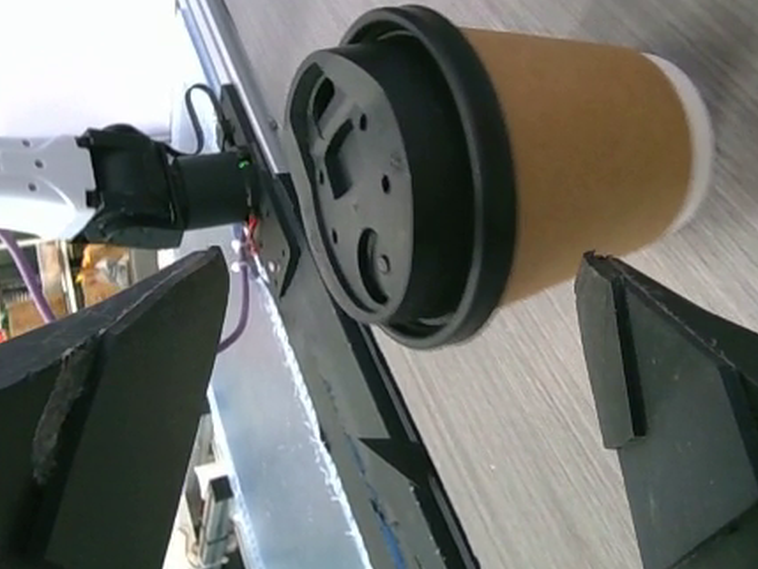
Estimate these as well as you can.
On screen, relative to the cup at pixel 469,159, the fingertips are lower.
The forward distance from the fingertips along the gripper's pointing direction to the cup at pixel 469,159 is 0.017 meters.
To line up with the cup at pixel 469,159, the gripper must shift right.
